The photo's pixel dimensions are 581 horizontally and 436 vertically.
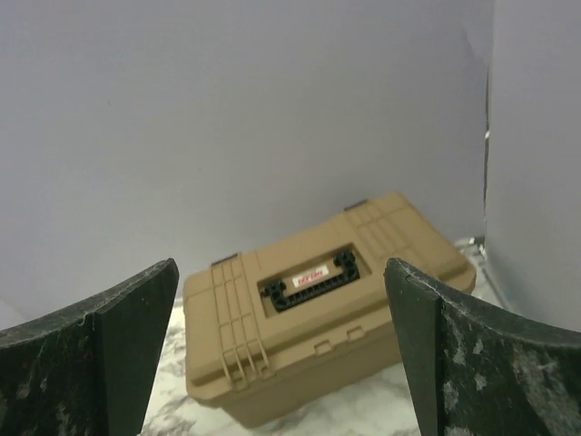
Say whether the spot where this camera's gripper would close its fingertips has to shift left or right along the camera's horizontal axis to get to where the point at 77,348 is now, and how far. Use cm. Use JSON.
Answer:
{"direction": "left", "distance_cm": 4.4}

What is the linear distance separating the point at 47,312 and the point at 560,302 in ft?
3.817

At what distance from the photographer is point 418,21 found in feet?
1.756

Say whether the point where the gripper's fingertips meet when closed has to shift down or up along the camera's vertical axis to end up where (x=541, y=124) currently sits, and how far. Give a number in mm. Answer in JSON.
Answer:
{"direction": "up", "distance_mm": 146}

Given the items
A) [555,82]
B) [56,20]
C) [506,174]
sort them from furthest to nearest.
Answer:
[506,174]
[56,20]
[555,82]

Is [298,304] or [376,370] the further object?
[376,370]

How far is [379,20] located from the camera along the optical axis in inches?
20.98

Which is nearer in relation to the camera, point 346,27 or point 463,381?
point 463,381

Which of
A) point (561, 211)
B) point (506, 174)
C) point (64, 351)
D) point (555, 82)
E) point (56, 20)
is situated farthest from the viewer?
point (506, 174)

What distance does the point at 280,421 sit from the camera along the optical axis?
0.612 m

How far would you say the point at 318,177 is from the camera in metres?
0.709

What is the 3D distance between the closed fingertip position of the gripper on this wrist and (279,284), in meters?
0.415

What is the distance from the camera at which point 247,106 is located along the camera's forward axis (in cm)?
61.7

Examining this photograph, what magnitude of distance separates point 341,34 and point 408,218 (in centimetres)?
30.8

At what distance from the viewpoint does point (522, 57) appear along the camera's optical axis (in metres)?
0.469

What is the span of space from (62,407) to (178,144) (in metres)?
0.633

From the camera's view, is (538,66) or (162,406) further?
(162,406)

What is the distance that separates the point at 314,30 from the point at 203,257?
1.765ft

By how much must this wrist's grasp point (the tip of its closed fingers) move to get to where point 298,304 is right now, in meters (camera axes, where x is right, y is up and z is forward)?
(0.013, -0.103, 0.372)

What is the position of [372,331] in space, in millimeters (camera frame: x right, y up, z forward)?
(111, -154, 495)

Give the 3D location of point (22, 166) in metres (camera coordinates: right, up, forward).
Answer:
(-0.527, 0.105, 0.683)

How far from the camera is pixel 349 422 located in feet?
1.898

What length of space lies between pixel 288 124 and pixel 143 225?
0.392 metres

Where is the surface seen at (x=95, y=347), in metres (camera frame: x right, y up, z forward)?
(-0.050, -0.032, 0.088)

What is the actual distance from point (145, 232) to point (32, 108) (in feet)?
1.014

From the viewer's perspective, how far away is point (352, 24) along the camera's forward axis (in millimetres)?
537

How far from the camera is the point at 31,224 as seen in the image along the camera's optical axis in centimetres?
77.2
